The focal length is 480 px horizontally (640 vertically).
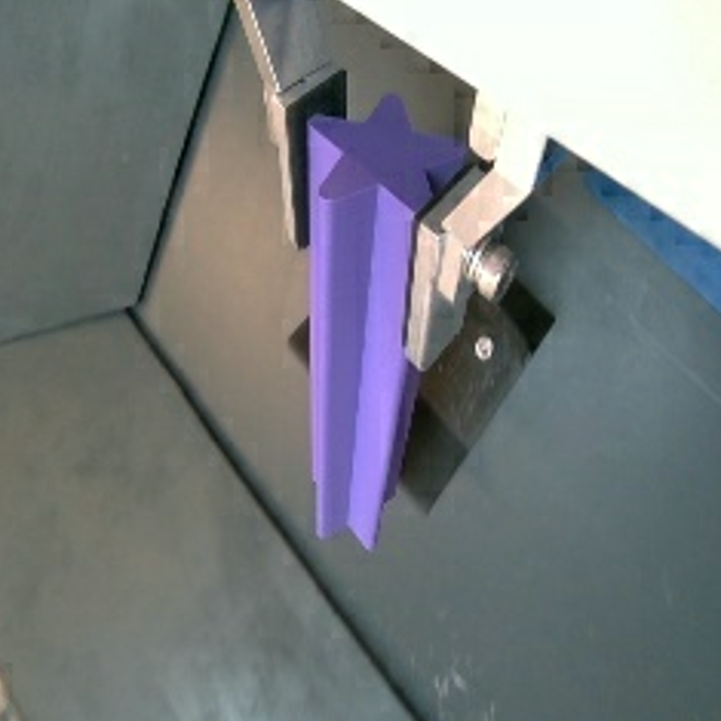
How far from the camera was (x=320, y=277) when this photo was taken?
0.13 meters

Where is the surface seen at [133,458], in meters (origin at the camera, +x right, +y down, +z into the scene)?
(-0.190, 0.062, 0.393)

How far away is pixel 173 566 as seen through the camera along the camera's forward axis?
368mm

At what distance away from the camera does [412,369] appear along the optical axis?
0.489 feet

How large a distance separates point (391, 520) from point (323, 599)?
0.251ft

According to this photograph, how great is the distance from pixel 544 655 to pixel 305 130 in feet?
0.92

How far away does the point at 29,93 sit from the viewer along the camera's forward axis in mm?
335

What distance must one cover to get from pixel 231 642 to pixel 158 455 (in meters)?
0.13

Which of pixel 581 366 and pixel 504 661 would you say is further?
pixel 504 661

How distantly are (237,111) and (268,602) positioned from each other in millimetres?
276

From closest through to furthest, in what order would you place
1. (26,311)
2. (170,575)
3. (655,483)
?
(655,483) → (170,575) → (26,311)

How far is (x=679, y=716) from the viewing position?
0.27 metres

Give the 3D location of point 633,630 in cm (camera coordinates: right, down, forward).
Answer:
(15.4, 11.4, 27.1)

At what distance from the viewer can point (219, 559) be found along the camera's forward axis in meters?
0.37

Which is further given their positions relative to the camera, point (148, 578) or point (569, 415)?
point (148, 578)

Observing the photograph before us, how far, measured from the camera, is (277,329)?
359 mm

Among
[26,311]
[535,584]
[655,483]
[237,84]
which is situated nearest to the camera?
[655,483]

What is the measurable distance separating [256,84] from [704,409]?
0.31 m

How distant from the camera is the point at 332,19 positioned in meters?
0.30

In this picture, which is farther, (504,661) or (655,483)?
(504,661)

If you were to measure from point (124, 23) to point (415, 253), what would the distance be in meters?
0.31

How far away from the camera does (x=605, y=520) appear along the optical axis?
0.27 metres

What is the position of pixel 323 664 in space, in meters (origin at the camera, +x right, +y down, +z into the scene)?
(-0.027, 0.168, 0.349)
